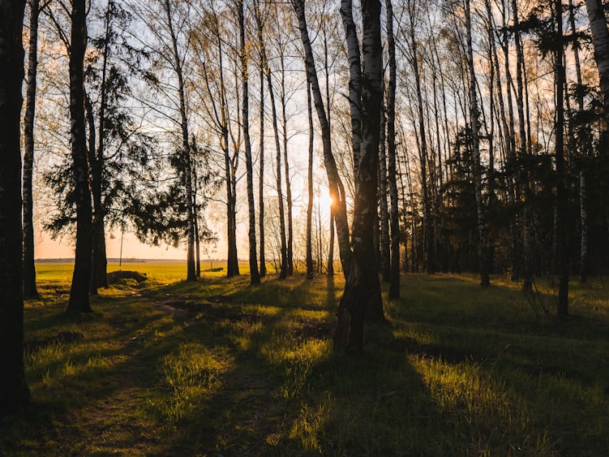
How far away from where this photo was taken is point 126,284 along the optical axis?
26.8 m

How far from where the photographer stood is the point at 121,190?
51.3 feet

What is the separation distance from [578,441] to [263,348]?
4.57 metres

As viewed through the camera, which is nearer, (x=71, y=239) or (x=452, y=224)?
(x=71, y=239)

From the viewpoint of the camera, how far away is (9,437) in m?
3.77

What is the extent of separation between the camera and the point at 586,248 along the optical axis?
17.4 m

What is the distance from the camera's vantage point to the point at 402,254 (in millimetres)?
51300

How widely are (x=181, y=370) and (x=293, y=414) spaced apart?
2.17 meters

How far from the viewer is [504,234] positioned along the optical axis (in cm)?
2117

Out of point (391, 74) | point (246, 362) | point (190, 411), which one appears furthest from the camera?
point (391, 74)

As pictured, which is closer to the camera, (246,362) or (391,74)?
(246,362)

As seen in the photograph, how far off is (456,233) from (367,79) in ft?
61.2

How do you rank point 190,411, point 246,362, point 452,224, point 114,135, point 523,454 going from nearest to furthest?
point 523,454 → point 190,411 → point 246,362 → point 114,135 → point 452,224

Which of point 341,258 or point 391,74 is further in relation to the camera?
point 391,74

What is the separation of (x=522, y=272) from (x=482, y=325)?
7.36 metres

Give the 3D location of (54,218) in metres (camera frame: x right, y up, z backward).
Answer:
(-9.36, 0.37, -15.17)

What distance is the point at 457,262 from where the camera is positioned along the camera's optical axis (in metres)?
32.7

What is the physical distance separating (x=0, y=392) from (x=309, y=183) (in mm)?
19072

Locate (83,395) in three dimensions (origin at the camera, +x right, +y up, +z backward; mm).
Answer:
(-2706, -2056, -4928)

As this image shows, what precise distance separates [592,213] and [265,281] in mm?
16600

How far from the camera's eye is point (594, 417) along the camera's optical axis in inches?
147

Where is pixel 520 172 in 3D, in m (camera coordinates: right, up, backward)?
(6.44, 1.67, -11.00)

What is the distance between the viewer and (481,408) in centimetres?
381
